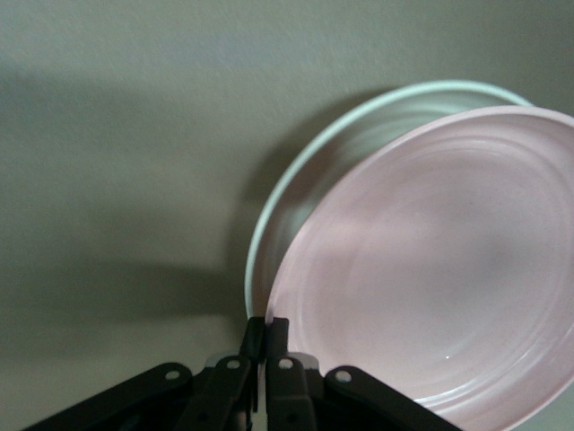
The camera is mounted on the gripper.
Give a pixel on the pink plate, and its distance along the optical axis in cm. -> column 431, row 261, 17 centimetres
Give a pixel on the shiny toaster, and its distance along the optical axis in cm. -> I don't see the shiny toaster anywhere in the frame.
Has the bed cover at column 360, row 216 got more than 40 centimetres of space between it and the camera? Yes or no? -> I can't find the bed cover in this picture.
